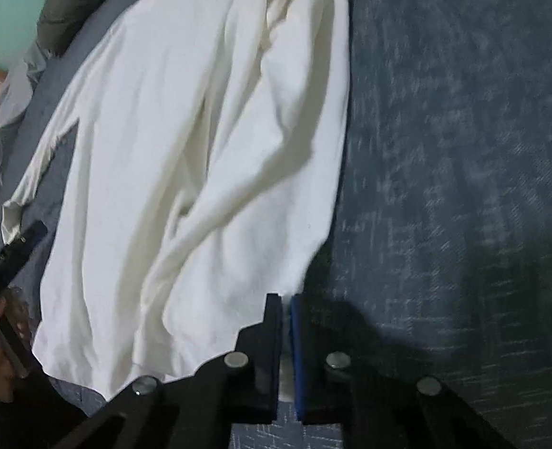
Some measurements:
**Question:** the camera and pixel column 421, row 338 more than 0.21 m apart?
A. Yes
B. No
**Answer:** B

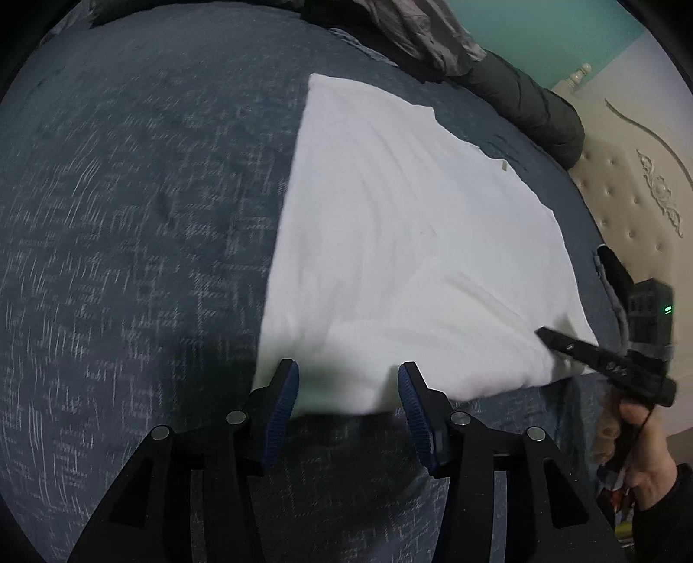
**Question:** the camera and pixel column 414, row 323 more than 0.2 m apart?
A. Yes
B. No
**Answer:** B

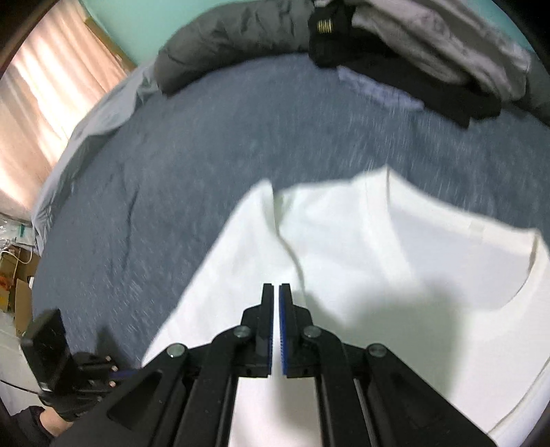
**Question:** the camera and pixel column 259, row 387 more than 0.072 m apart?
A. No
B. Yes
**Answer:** B

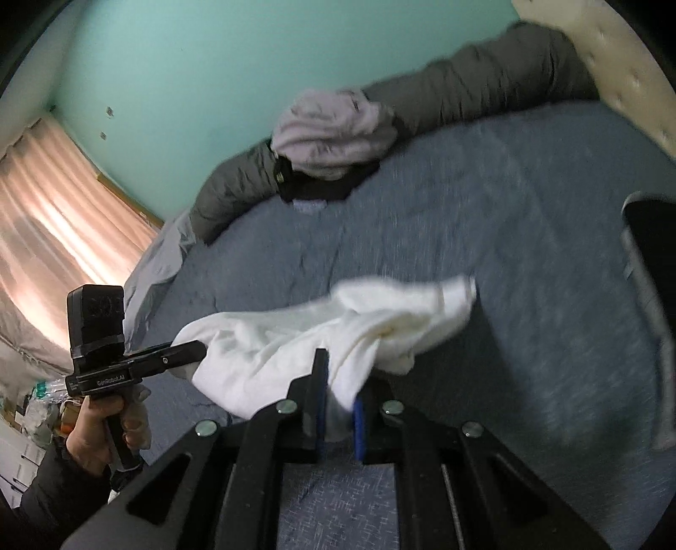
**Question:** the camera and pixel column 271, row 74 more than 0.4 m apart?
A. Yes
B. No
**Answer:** A

